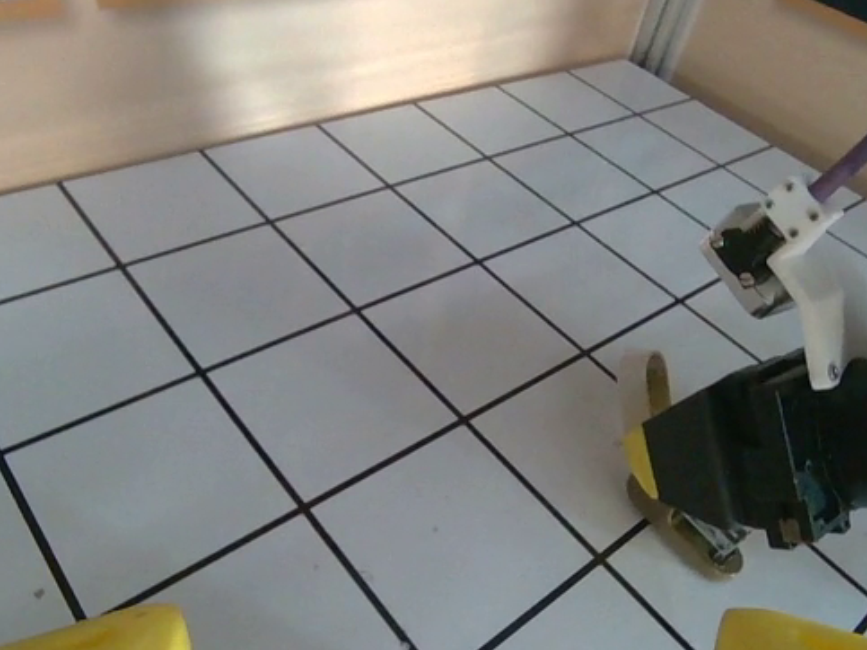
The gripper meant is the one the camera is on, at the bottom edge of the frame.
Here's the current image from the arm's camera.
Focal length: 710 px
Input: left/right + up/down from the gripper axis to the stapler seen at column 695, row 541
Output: 0.119 m right / 0.145 m down
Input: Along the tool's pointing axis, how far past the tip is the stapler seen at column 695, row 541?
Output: 0.202 m
